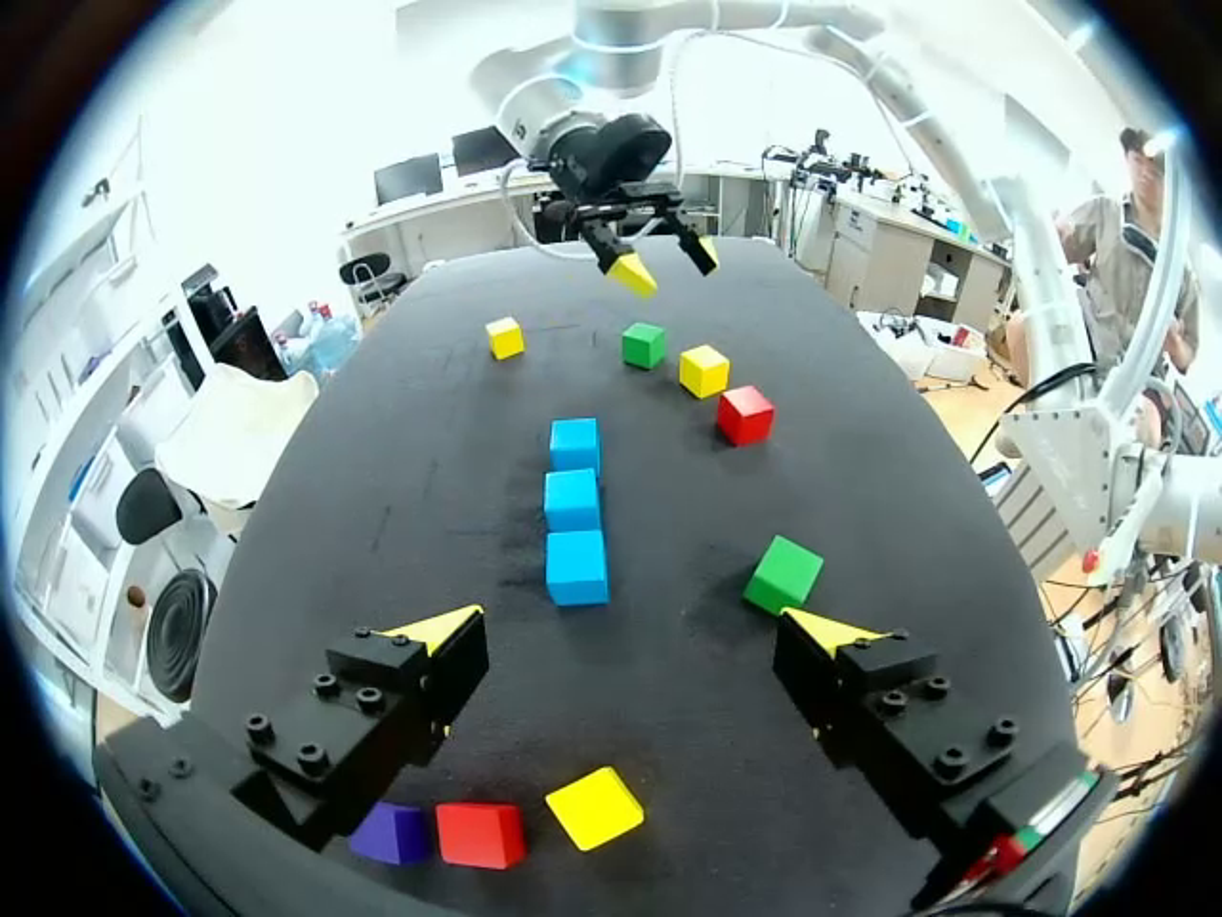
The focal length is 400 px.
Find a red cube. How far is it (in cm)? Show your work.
Position in the image: (745, 411)
Endpoints: (746, 386), (746, 444)
Apparent size = 444 − 386 = 58 px
Real size ≈ 4.4 cm
Depth = focal length × real size / apparent size = 400 × 4.4 / 58 = 30.3 cm
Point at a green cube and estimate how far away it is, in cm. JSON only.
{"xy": [783, 581], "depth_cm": 19.2}
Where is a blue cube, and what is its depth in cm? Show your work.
Position in the image: (575, 553)
Endpoints: (574, 531), (578, 604)
Apparent size = √((578 − 574)² + (604 − 531)²) = 73 px
Real size ≈ 4.0 cm
Depth = focal length × real size / apparent size = 400 × 4.0 / 73 = 21.9 cm
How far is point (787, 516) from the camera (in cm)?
25.3
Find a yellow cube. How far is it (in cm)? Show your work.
Position in the image: (701, 367)
Endpoints: (680, 372), (728, 372)
Apparent size = 728 − 680 = 48 px
Real size ≈ 4.1 cm
Depth = focal length × real size / apparent size = 400 × 4.1 / 48 = 34.2 cm
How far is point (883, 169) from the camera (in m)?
1.467
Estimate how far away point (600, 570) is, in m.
0.201
